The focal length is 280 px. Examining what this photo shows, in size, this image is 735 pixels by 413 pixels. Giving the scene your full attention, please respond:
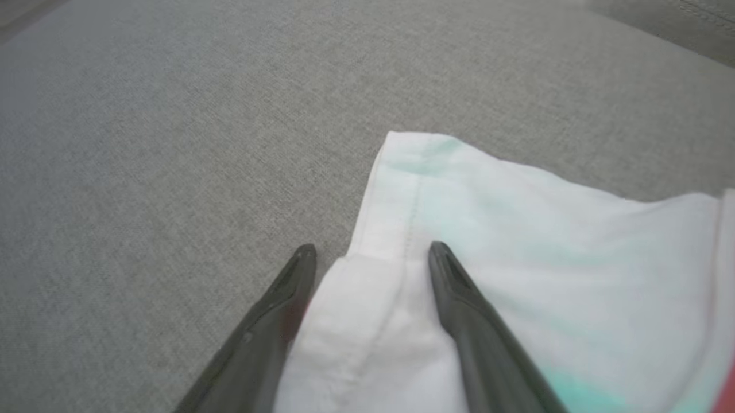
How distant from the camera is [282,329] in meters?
0.08

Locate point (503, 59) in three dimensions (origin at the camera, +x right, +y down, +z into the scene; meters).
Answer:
(0.067, -0.084, 0.136)

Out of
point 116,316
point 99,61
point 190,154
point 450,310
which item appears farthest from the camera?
point 99,61

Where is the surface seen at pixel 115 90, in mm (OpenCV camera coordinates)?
(-153, -85, 165)

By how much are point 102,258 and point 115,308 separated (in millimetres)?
26

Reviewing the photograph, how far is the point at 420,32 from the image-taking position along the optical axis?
5.87 inches

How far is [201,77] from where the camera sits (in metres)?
0.16

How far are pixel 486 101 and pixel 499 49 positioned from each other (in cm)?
4.2

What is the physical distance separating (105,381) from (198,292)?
0.04m

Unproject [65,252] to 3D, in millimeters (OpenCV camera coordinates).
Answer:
(-136, 10, 121)

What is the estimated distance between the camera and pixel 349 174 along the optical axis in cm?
11.2

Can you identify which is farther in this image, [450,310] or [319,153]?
[319,153]

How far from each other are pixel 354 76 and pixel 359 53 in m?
0.02

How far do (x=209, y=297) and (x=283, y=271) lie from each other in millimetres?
33

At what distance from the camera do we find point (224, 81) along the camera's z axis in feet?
0.49

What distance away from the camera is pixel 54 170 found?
14.5cm

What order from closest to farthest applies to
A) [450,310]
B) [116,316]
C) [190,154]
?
[450,310] < [116,316] < [190,154]

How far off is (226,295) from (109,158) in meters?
0.11

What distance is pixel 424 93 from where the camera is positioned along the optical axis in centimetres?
12.8

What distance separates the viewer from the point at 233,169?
0.404ft

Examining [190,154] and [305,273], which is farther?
[190,154]

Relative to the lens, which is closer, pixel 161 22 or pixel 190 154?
pixel 190 154

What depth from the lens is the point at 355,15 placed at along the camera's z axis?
0.536 feet
